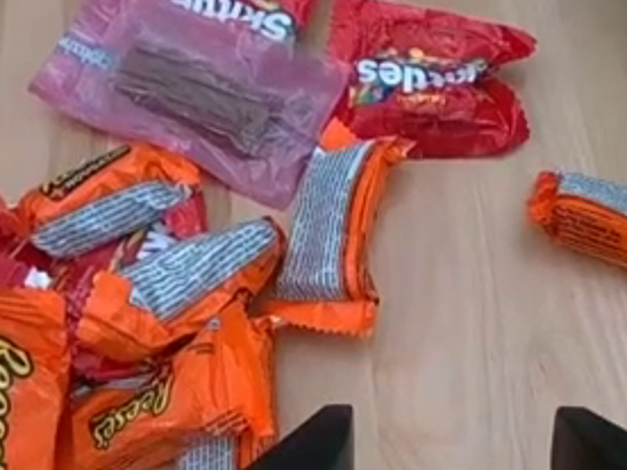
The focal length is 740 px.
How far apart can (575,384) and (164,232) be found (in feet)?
0.501

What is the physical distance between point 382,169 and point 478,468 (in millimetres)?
108

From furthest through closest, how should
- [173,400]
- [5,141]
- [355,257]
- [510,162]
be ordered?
[5,141], [510,162], [355,257], [173,400]

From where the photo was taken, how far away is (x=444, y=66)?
287mm

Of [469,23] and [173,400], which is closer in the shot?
[173,400]

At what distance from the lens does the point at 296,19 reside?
1.004ft

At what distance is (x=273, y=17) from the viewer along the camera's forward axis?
307 millimetres

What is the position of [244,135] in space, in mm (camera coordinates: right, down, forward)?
(-25, -37, 285)

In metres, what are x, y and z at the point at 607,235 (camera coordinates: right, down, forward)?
(0.101, 0.000, 0.242)

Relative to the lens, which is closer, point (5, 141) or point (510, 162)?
point (510, 162)

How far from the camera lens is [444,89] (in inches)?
10.96

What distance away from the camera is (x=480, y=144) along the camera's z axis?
0.278 m

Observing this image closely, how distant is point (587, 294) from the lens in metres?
0.251

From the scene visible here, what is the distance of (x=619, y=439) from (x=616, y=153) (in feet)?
0.707

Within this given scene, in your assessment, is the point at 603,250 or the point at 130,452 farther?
the point at 603,250

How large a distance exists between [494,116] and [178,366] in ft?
0.488

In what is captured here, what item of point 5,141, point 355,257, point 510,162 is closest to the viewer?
point 355,257

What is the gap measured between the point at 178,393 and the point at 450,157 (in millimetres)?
137

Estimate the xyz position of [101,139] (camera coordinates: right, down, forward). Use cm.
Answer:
(-8.1, -3.6, 29.8)

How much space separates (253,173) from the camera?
0.281 m

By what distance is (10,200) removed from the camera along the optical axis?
28.7 cm

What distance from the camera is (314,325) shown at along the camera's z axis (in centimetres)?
24.1

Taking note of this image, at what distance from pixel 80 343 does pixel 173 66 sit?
12.1 cm
